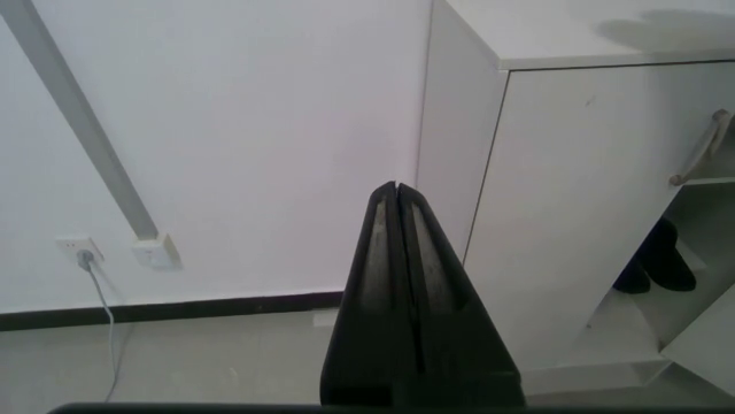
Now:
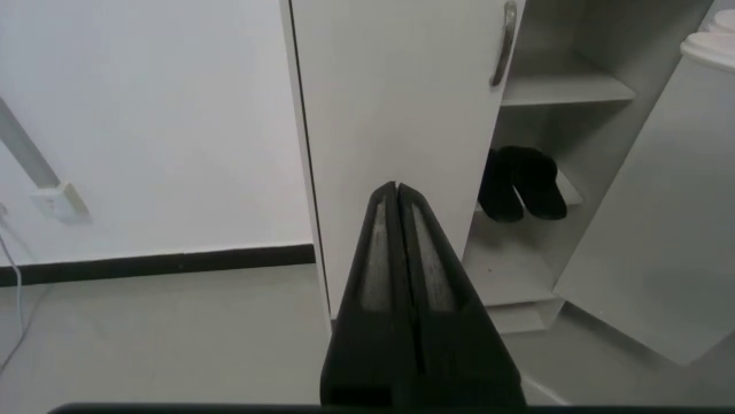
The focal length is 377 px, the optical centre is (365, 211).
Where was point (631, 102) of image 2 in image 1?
out of view
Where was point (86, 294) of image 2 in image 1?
[170, 335]
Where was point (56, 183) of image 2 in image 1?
[155, 234]
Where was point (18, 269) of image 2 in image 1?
[109, 310]
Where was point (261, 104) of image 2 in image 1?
[372, 163]
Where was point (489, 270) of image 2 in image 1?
[589, 327]
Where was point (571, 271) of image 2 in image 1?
[688, 339]
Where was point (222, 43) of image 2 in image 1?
[344, 107]
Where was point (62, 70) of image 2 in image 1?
[180, 133]
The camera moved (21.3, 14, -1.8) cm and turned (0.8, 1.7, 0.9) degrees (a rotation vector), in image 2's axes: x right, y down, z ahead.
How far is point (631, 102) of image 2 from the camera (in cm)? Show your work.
In image 1: out of view, so can't triangulate
Estimated depth ≈ 63.8 cm
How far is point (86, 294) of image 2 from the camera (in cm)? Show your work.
In image 1: (170, 335)
Lens distortion: small
With the camera's turn undone = (170, 335) rotated by (-0.8, -1.7, -0.9) degrees = (157, 346)
Shift in x = 157 − 86 = 71 px
Pixels from centre = 157 − 365 = -208 px
Depth = (focal length × move right − pixels from centre × move ahead) / shift = (377 × 21.3 − (-208) × (-1.8)) / 71 = (8030.1 − 374.4) / 71 = 7655.7 / 71 = 107.8 cm
